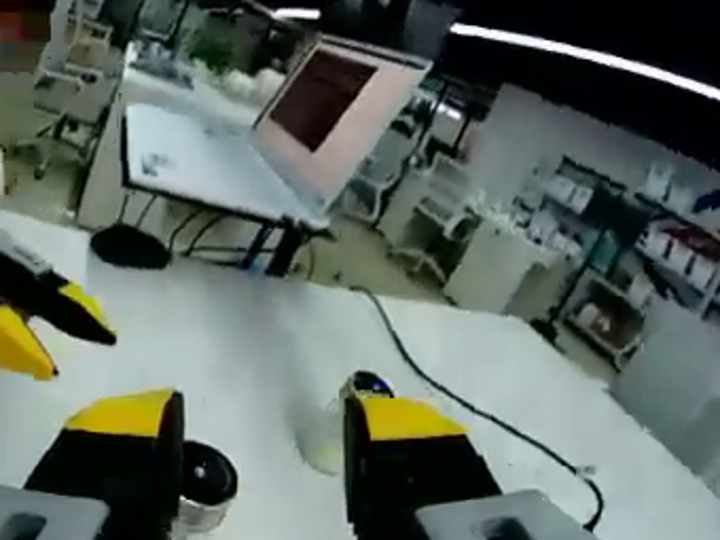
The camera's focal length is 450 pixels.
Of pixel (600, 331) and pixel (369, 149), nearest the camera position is pixel (369, 149).
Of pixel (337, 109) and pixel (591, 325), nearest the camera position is pixel (337, 109).
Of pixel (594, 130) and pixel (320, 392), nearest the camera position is pixel (320, 392).
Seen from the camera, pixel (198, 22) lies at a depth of 452 cm.
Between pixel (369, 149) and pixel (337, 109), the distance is 12 cm.
